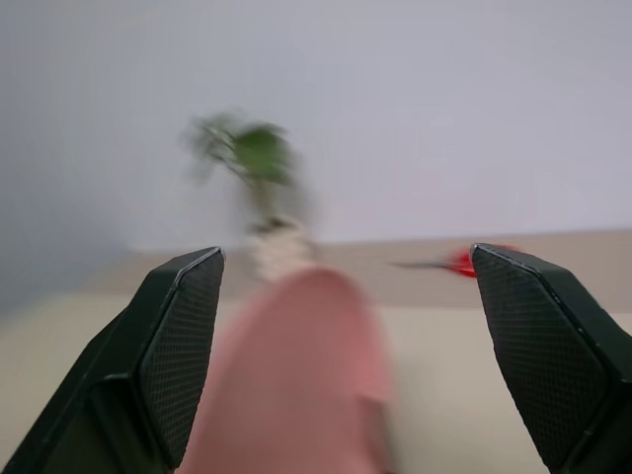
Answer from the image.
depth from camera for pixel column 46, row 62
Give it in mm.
About 818 mm.

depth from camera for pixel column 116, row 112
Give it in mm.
About 805 mm.

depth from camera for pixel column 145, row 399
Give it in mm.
About 59 mm.

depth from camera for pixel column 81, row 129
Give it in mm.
About 846 mm.

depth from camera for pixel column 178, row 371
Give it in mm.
About 71 mm.

